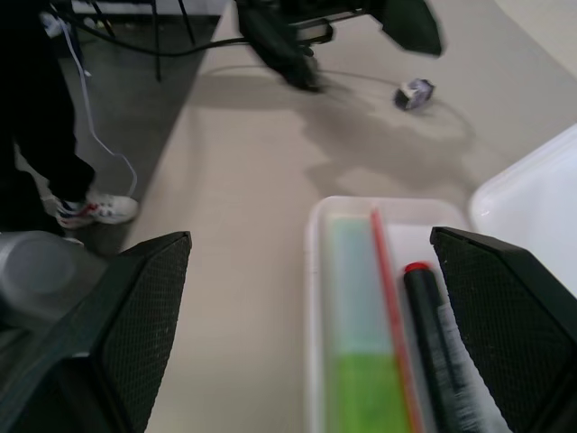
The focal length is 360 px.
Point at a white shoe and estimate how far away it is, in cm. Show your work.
Pixel: (101, 207)
Endpoints: (95, 191), (99, 222)
Size in the image = √((99 − 95)² + (222 − 191)²) = 31 px
True size ≈ 9.1 cm
Distance = focal length × true size / size in the image = 360 × 9.1 / 31 = 105.7 cm
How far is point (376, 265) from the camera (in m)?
0.202
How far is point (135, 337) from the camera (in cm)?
6.5
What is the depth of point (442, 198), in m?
0.250
